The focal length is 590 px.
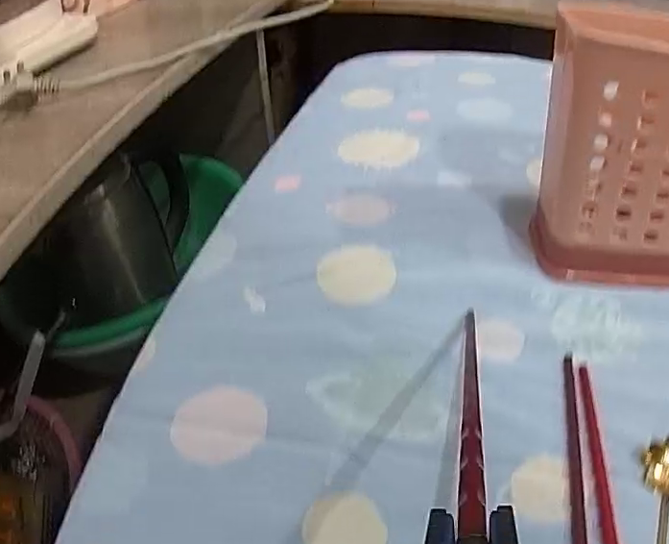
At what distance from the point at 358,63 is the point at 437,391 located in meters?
0.415

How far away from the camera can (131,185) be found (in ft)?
2.007

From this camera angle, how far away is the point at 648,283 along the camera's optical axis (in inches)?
12.02

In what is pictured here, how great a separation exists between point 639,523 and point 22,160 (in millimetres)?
430

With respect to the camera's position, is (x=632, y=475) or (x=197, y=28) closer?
(x=632, y=475)

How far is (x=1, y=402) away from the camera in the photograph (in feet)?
1.733

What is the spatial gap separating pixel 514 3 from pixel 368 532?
1.975ft

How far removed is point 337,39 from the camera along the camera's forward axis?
2.478 feet

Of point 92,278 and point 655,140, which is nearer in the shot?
point 655,140

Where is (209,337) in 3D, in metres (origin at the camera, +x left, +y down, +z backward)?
(0.069, 0.034, -0.317)

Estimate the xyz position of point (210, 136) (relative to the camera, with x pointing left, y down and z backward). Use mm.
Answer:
(175, -187, -794)

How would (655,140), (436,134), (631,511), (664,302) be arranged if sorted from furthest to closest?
(436,134) → (664,302) → (655,140) → (631,511)

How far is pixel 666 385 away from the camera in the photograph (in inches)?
10.07

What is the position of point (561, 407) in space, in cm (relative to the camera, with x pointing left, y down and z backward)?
(-10.6, 6.2, -25.6)

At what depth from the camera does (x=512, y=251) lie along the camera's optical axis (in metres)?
0.342

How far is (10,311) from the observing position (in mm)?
600

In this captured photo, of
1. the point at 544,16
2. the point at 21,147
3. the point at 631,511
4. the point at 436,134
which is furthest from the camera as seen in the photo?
the point at 544,16

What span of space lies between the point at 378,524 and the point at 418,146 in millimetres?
299

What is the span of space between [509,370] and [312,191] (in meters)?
0.196

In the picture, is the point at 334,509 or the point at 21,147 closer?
the point at 334,509

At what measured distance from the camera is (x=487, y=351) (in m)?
0.286

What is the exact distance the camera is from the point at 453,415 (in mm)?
261

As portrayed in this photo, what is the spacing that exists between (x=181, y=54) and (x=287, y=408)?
330 millimetres
